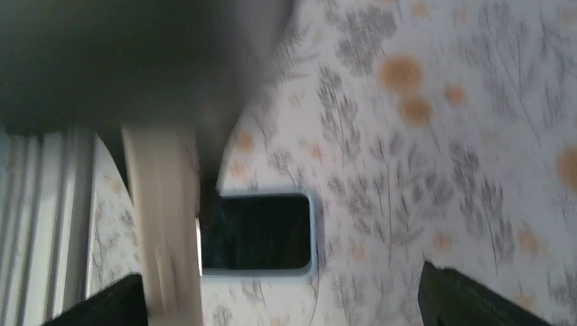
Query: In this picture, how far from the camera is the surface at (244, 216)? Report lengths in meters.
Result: ~0.295 m
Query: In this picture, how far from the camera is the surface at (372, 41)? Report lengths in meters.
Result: ~0.341 m
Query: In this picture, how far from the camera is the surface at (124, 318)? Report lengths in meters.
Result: ~0.080 m
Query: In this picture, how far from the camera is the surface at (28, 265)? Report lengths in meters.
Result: ~0.321 m
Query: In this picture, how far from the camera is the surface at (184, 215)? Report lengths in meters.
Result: ~0.069 m
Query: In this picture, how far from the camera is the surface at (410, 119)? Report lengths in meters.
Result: ~0.307 m
